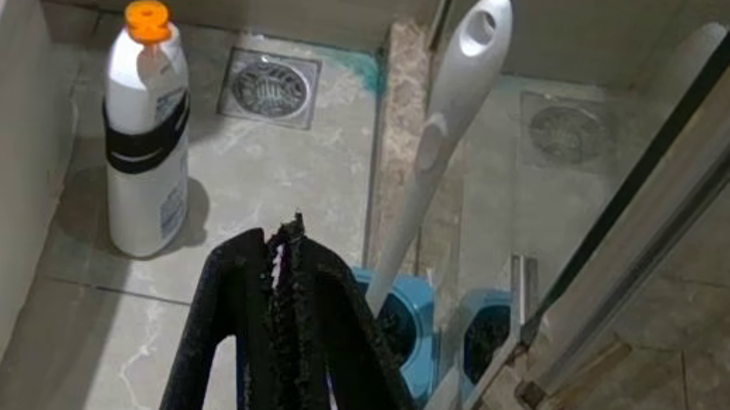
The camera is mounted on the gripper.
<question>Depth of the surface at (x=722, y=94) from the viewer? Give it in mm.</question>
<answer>roughly 324 mm</answer>
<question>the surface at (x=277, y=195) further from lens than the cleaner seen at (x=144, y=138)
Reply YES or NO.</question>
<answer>YES</answer>
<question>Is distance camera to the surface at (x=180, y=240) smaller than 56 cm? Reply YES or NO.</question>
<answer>NO</answer>
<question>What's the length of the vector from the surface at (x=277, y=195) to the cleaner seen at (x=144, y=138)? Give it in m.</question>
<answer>roughly 0.230 m</answer>
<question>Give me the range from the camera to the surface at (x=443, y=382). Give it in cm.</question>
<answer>roughly 59.9 cm</answer>
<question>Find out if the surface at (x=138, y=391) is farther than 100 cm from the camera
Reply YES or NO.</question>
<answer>NO</answer>
